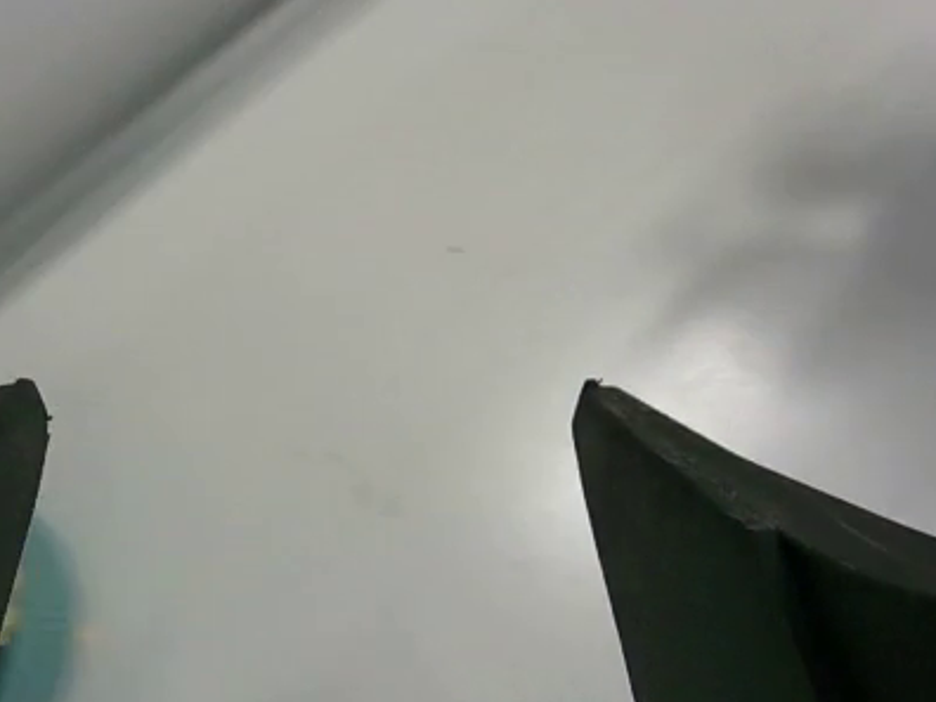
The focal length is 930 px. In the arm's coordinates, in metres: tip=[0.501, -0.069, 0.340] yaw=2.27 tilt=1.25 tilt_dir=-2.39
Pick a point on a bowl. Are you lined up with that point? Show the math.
Bowl: at (36, 641)
Spot straight below the gripper: (437, 574)
Error right in the image ≈ -0.185 m
Error up in the image ≈ -0.030 m
Image right, in the arm's axes = (cos(yaw), sin(yaw)) = (cos(2.27), sin(2.27)) = (-0.644, 0.765)
Image up, in the arm's axes = (-sin(yaw), cos(yaw)) = (-0.765, -0.644)
Move = error right · image right + error up · image up = -0.185 · (-0.644, 0.765) + (-0.030) · (-0.765, -0.644) = (0.142, -0.122) m
Goal = tip + move = (0.501, -0.069) + (0.142, -0.122) = (0.643, -0.191) m
Distance to move = √(0.142² + (-0.122)²) = 0.187 m
Lined up (within 0.02 m)? 0.187 ≥ 0.02, so no
